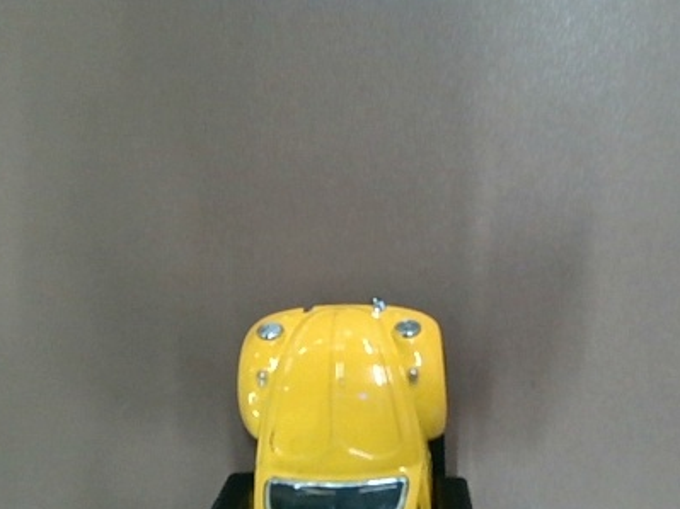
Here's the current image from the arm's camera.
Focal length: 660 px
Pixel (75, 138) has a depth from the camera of seventeen centimetres.
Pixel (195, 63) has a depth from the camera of seventeen centimetres.
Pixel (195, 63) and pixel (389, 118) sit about five centimetres from each other.
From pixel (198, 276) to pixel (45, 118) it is six centimetres.
